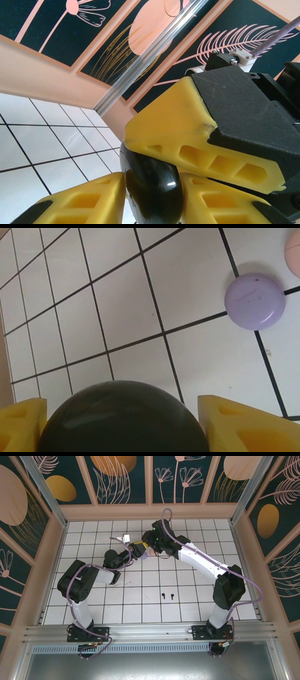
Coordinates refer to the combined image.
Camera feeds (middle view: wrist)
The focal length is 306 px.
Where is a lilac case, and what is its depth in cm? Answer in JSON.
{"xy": [254, 300], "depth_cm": 25.2}
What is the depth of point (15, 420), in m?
0.075
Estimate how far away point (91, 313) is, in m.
0.435
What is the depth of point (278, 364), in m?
0.257
